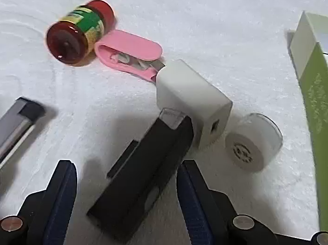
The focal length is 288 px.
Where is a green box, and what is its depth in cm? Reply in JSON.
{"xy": [327, 110], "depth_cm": 12.7}
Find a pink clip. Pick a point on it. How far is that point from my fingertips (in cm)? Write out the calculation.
Where the fingertips would meet: at (127, 175), depth ≈ 12.9 cm
Pink clip: at (130, 51), depth ≈ 17.9 cm
Ahead = object depth − fingertip depth = 17.9 − 12.9 = 5.0 cm
Right of the fingertips ≈ 0.3 cm
Down from the fingertips ≈ -6.4 cm
Straight-line distance = √(ahead² + right² + down²) = √(5.0² + 0.3² + (-6.4)²) = 8.1 cm
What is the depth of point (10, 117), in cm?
15.4
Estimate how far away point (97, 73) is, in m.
0.194
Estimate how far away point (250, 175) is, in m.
0.138
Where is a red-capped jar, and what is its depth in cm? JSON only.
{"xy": [81, 32], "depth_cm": 18.0}
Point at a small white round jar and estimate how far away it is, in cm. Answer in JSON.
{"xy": [252, 142], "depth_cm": 12.5}
